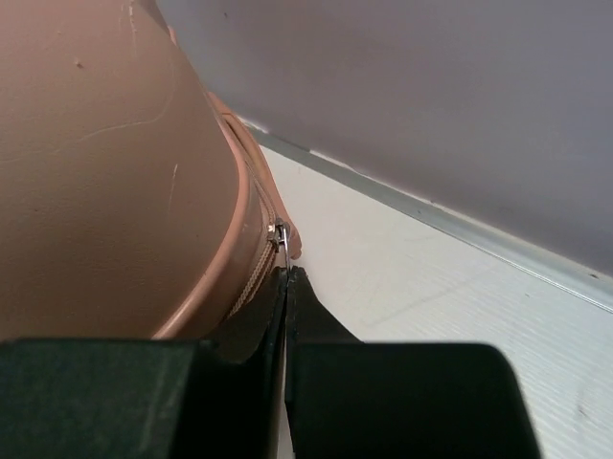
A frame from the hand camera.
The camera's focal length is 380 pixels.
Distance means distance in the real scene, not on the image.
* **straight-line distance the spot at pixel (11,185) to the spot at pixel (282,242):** 87 millimetres
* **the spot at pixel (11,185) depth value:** 83 millimetres
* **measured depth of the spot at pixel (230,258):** 128 millimetres
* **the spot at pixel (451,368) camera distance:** 32 millimetres
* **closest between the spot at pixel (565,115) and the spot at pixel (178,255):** the spot at pixel (178,255)
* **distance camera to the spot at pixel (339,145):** 377 millimetres
